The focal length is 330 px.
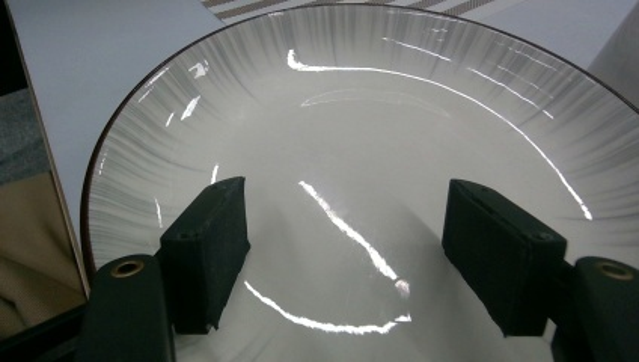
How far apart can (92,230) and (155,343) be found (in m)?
0.051

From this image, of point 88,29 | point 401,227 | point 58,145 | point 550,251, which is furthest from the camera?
point 88,29

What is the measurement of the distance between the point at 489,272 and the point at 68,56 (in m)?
0.248

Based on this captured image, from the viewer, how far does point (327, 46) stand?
16.4 cm

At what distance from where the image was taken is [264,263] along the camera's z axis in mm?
108

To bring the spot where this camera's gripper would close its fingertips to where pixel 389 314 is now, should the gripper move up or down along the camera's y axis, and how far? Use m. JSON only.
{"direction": "down", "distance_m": 0.034}

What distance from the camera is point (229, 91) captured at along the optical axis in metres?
0.144

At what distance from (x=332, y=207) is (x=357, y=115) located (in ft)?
0.169

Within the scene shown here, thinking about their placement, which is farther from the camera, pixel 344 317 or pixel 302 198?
pixel 302 198

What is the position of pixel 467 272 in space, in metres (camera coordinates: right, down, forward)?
(0.038, 0.023, 0.084)

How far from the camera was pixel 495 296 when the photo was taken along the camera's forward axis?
7.2cm

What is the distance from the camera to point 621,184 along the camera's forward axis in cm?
11.0

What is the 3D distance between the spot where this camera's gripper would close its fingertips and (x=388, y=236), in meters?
0.021

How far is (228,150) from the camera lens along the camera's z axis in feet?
0.441

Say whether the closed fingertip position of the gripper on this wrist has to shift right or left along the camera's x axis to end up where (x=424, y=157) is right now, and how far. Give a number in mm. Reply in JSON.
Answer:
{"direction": "right", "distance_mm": 36}

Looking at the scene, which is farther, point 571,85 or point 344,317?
point 571,85

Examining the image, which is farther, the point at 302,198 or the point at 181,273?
the point at 302,198

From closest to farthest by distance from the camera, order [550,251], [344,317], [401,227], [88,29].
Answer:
[550,251] < [344,317] < [401,227] < [88,29]

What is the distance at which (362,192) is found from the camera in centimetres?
12.7

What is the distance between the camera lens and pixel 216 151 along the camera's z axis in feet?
0.433

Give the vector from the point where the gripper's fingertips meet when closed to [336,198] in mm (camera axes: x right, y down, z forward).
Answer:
(-2, 0, 13)

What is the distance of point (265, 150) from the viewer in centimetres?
13.8

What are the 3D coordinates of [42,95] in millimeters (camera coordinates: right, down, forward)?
(-148, -46, 174)

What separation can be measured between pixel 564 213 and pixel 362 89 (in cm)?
9.8

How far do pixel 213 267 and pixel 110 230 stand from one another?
38 mm

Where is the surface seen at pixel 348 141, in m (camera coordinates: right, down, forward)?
(0.013, -0.017, 0.144)

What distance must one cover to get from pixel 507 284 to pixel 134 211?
0.100 meters
